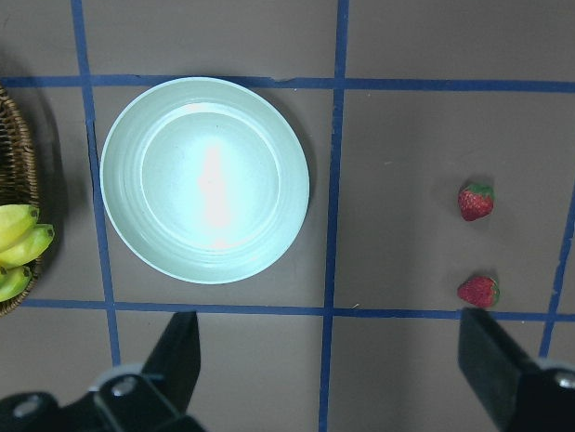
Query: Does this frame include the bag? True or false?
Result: False.
Query: Point to a plate, then give the depth in mm.
Result: [204, 179], 428 mm
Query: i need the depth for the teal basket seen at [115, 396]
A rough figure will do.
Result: Not found.
